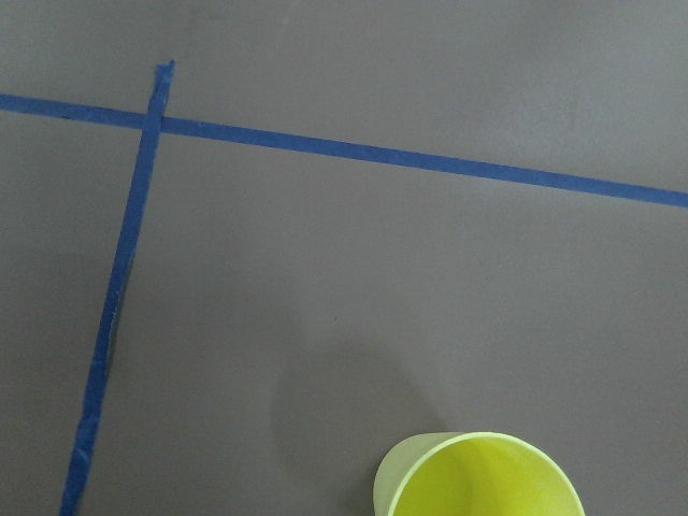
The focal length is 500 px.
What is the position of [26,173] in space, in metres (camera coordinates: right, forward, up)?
(-0.162, 0.254, 0.045)

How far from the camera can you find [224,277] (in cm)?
25.2

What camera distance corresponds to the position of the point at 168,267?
0.251m

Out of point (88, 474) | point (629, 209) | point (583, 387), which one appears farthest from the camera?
point (629, 209)

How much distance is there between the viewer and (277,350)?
249 millimetres

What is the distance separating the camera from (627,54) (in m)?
0.301

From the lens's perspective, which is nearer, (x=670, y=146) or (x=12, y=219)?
(x=12, y=219)

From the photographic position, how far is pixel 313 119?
0.896 ft

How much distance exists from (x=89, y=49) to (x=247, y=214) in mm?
125

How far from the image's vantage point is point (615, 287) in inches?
10.77

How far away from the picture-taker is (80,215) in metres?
0.253

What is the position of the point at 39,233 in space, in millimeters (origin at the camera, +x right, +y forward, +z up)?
(-152, 249, 14)

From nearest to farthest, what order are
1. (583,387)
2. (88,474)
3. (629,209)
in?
(88,474)
(583,387)
(629,209)

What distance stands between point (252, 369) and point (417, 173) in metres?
0.135

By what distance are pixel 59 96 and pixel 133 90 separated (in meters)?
0.038

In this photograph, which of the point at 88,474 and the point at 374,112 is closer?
the point at 88,474

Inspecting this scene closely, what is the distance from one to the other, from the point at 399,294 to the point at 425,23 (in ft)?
0.521

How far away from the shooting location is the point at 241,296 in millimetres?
252

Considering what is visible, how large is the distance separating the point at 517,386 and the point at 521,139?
0.450 ft

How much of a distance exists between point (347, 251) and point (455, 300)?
0.204 feet

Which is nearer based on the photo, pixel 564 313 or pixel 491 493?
pixel 491 493

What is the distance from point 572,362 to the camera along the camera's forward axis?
26.4 cm

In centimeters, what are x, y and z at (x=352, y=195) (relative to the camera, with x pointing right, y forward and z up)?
(0.4, 26.7, 3.5)
